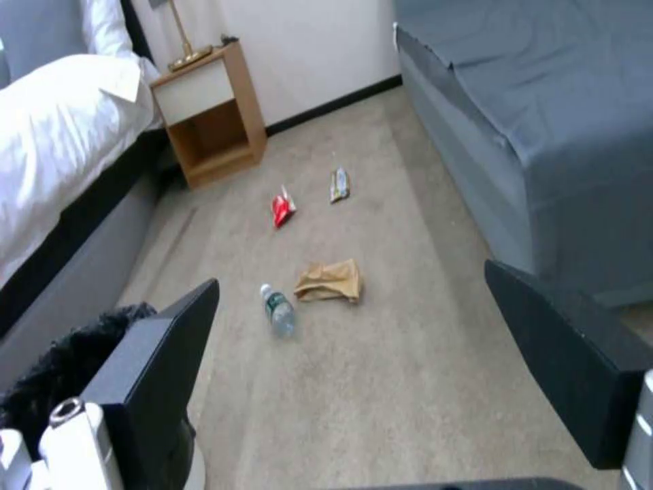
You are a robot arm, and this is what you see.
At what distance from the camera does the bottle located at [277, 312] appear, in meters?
Approximately 0.805 m.
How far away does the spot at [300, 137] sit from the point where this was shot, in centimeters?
Its depth is about 181.8 cm.
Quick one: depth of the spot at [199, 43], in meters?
I'd say 1.818 m.
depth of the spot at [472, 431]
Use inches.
The camera is 21.5 in from the spot at [472, 431].
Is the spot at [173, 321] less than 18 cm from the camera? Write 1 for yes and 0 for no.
1
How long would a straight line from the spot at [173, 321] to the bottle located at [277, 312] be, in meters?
Roughly 0.727 m in a straight line.
